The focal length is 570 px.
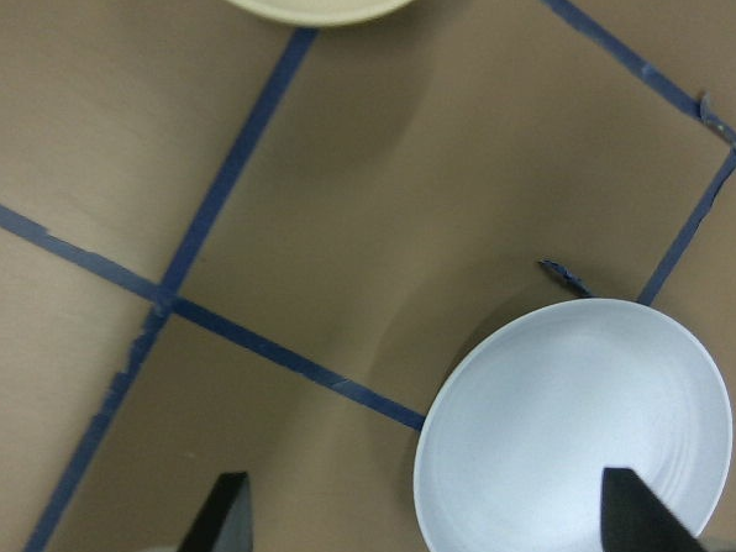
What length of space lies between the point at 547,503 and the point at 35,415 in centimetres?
29.9

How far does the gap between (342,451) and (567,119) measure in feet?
0.743

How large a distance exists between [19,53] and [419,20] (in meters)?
0.192

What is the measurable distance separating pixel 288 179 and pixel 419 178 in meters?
0.070

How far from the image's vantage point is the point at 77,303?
0.957 ft

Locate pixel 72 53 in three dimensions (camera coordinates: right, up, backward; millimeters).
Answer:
(-139, 104, -271)

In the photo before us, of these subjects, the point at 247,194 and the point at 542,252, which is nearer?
the point at 247,194

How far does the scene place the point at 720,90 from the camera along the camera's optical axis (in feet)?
1.080

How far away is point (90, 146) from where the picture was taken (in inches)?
11.00

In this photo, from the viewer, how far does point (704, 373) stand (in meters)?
0.336

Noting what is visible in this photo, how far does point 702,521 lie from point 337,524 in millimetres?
226

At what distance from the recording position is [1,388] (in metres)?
0.293

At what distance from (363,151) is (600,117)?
136mm

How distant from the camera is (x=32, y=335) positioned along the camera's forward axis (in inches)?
11.46

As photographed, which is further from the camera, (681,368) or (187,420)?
(681,368)

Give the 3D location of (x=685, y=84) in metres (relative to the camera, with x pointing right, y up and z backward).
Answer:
(0.182, 0.110, -0.325)

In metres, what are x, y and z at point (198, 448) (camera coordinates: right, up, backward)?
(-0.093, -0.095, -0.316)

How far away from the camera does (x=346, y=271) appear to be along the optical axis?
31.1 cm

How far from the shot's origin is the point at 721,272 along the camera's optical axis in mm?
351

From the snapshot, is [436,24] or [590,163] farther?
[590,163]

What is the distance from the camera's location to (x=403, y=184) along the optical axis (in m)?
0.308
